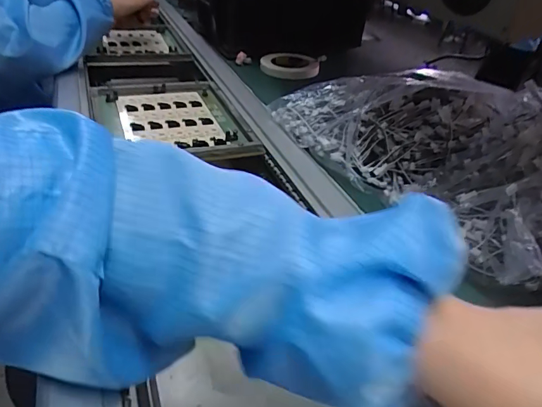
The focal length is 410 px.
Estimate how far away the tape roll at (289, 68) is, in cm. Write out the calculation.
Endpoints: (260, 64), (319, 68)
Actual span: about 12.9 cm
Span in the image = sqrt((319 - 260)^2 + (68 - 64)^2) = 59 px
Depth = focal length * actual span / span in the image = 410 * 12.9 / 59 = 89.6 cm
